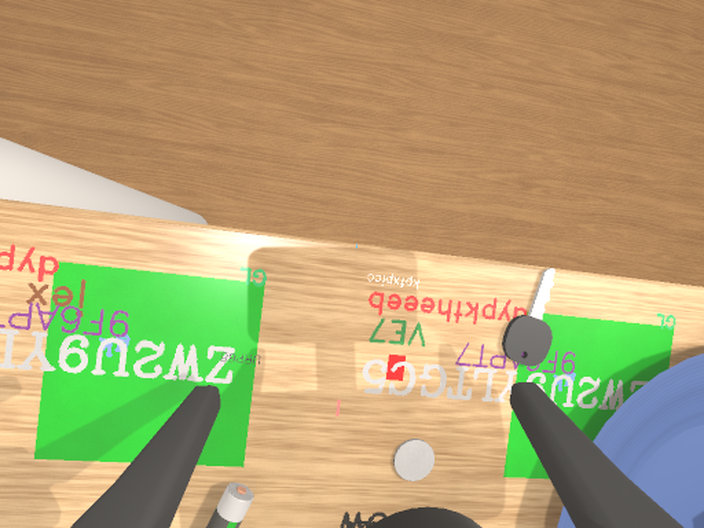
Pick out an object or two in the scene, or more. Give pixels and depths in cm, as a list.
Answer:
- key (531, 327): 23.6 cm
- coin (414, 459): 23.0 cm

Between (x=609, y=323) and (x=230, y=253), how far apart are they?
0.216 metres

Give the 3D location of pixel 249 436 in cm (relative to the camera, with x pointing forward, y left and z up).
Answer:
(21.8, 5.2, -8.8)

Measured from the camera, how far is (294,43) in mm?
1020

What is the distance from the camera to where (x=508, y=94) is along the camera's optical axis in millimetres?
1109

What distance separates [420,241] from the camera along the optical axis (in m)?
1.087

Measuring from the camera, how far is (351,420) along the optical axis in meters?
0.226

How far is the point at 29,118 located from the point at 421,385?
109.5cm

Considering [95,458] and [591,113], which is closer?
[95,458]

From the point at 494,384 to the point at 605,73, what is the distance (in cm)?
123.7

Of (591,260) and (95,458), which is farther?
(591,260)

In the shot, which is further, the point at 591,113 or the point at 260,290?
the point at 591,113

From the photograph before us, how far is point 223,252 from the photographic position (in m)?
0.212

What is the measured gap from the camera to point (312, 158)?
40.84 inches

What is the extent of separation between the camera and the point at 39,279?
20.0 cm

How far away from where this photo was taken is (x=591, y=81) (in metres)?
1.145

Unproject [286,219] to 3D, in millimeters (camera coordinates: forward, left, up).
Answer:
(1033, 158, 108)

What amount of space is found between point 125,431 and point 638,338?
284 millimetres
